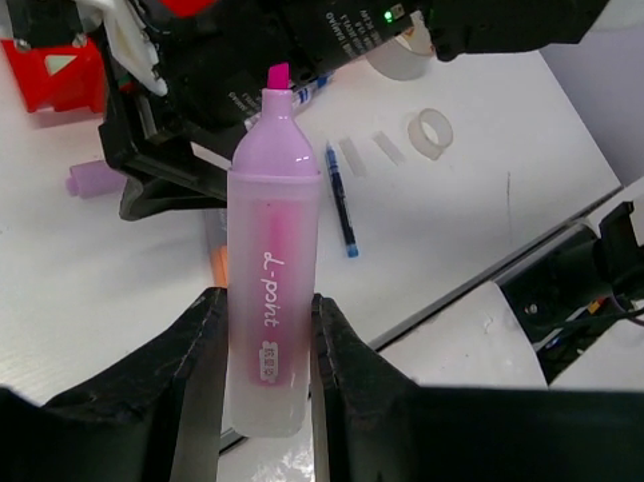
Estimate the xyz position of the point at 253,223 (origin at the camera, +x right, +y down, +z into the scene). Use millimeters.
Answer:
(-17, -4, 131)

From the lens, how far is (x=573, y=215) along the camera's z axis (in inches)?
27.25

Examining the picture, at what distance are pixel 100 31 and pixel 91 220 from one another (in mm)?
223

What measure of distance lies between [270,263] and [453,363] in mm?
417

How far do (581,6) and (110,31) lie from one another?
183mm

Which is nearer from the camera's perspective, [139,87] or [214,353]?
[214,353]

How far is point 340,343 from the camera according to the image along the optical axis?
10.2 centimetres

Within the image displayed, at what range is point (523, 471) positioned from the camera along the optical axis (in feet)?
0.102

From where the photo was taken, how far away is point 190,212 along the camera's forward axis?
1.424 feet

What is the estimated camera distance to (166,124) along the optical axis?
22.6 centimetres

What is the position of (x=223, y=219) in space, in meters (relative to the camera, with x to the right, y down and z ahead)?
(-0.082, -0.018, 0.432)

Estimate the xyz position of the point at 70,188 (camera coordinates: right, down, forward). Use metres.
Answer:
(-0.194, -0.040, 0.392)

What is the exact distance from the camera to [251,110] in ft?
0.829

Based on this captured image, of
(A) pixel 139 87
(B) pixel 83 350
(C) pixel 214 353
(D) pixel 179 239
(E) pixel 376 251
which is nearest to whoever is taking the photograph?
(C) pixel 214 353

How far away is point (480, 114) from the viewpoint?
2.209 feet

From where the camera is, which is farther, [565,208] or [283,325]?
[565,208]

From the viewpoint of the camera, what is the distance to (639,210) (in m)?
0.501

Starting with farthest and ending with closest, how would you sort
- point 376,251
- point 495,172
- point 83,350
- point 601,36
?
1. point 601,36
2. point 495,172
3. point 376,251
4. point 83,350

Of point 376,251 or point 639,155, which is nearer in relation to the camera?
point 376,251

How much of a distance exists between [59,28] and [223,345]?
0.446ft

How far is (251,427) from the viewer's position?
5.87 inches

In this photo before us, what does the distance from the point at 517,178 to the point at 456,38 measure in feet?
1.610

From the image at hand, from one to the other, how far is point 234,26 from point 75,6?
68mm
